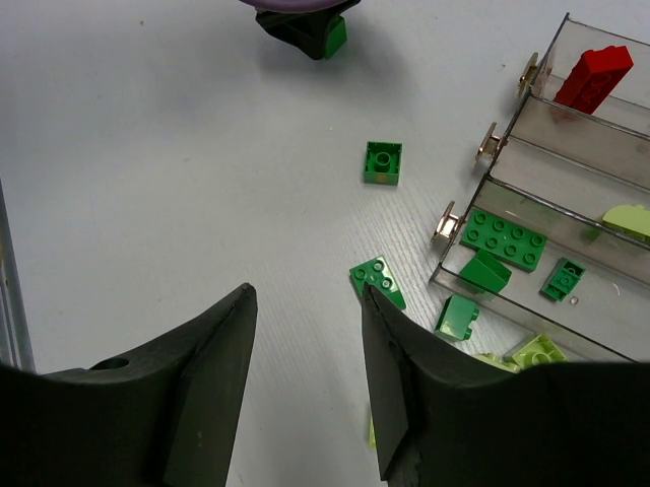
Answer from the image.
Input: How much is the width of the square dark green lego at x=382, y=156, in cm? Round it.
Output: 3 centimetres
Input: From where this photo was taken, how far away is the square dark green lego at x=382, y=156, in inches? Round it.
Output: 14 inches
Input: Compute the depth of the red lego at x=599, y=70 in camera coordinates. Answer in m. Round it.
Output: 0.30 metres
